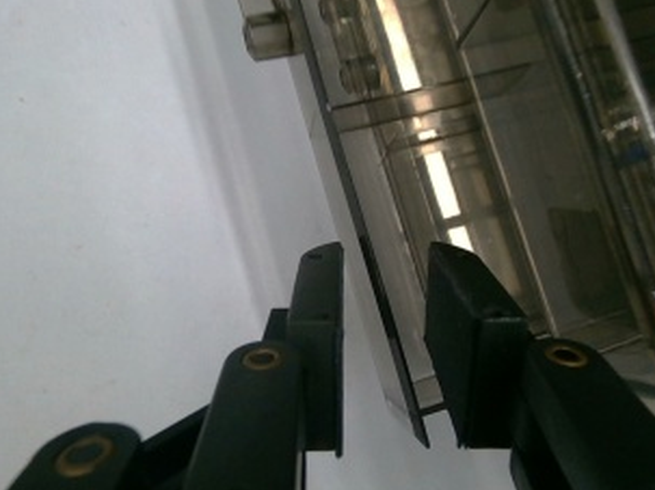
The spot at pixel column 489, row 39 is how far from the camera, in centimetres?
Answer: Its depth is about 9.0 cm.
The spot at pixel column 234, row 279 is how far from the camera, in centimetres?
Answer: Its depth is about 16.3 cm.
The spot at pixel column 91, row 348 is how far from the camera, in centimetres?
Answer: Its depth is about 15.7 cm.
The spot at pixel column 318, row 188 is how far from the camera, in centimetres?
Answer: Its depth is about 17.0 cm.
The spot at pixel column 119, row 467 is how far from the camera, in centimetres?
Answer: Its depth is about 5.3 cm.
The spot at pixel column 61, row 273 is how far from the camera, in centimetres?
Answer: Its depth is about 15.9 cm.
